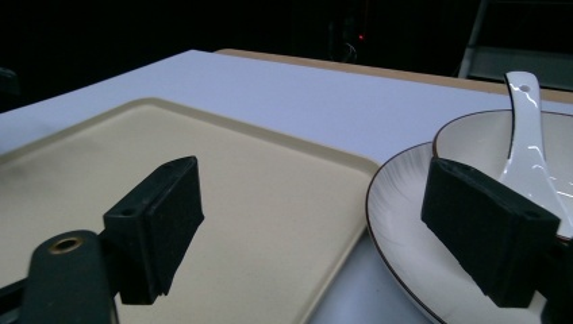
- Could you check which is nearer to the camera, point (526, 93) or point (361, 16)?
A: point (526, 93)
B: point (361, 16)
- A
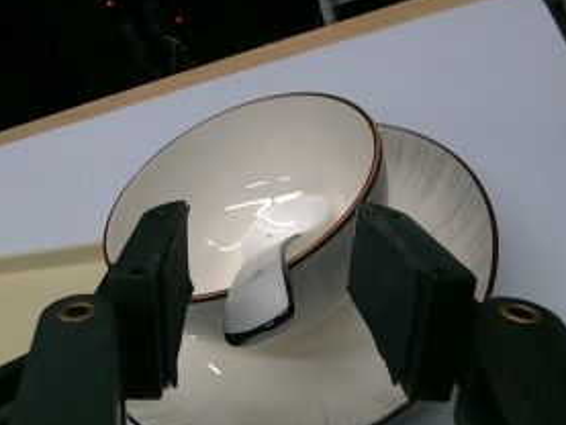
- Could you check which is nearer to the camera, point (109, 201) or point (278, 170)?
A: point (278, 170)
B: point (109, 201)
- A
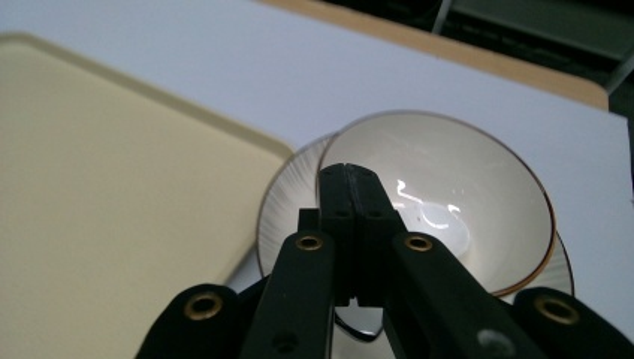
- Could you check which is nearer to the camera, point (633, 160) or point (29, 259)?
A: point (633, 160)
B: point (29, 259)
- B
